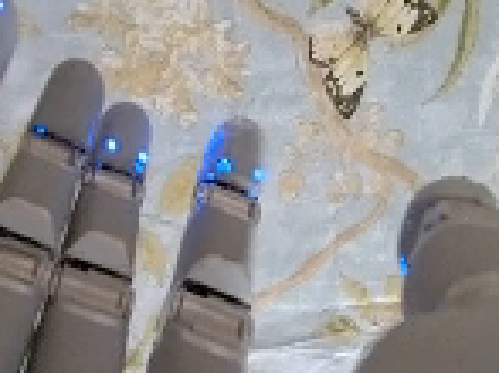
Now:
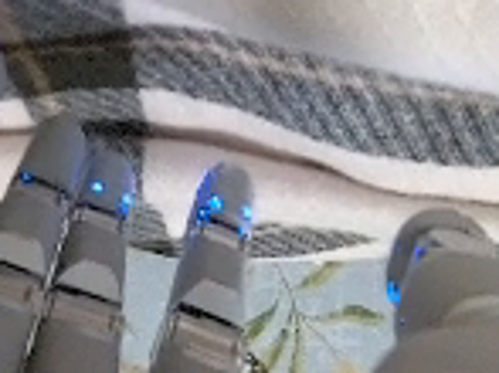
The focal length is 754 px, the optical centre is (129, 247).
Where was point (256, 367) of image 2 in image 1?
[424, 12]
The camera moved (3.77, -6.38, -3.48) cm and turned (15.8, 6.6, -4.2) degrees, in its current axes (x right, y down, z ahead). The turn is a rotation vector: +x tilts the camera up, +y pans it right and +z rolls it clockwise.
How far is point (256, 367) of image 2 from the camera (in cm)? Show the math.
Same point in image 1: (424, 12)
Lens distortion: small, but non-square pixels can throw off triangulation
Depth by eye ≈ 50.2 cm
